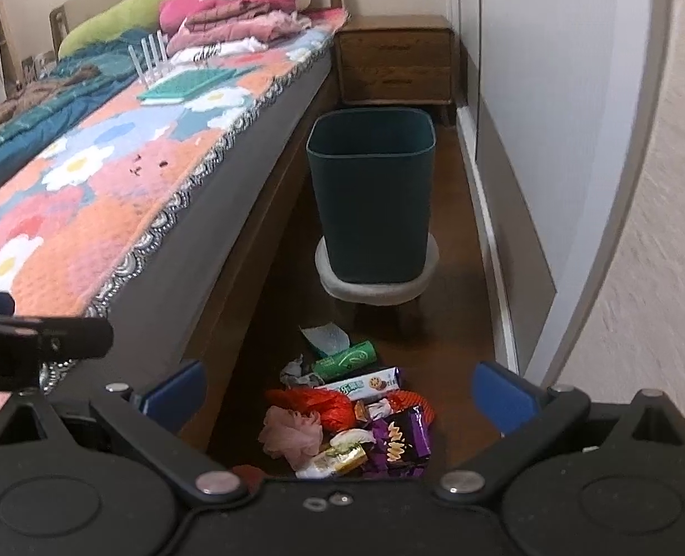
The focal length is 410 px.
real distance the point at [251, 32] to the point at [280, 420] (millimeters): 1245
real distance the point at [610, 234] to the point at [464, 275] (millimeters): 747
real distance the point at [192, 321] to the point at [328, 237] (millimeters): 326
